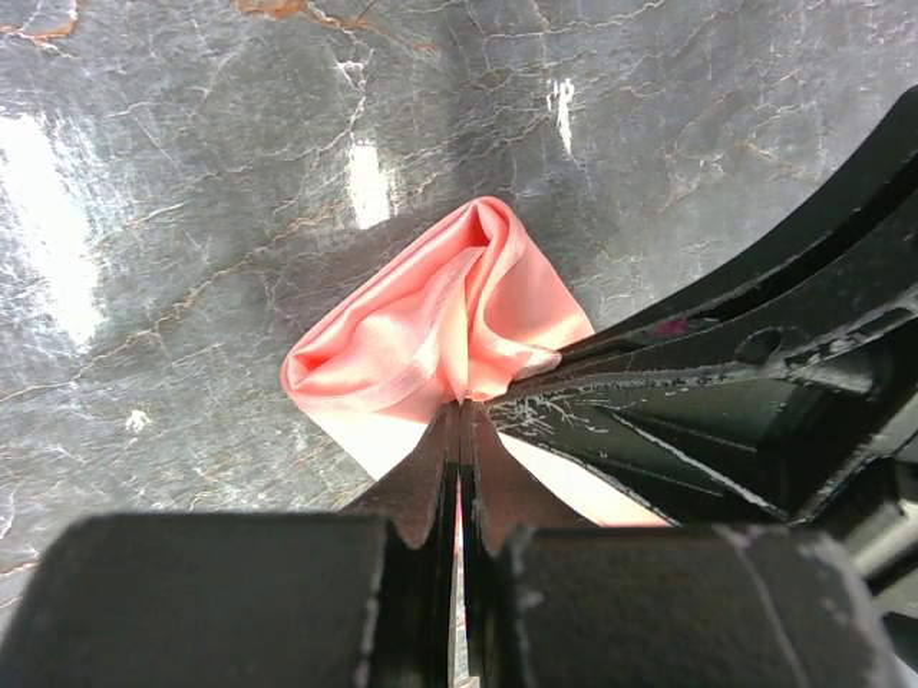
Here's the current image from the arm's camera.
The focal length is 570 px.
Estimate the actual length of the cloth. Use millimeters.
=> 80
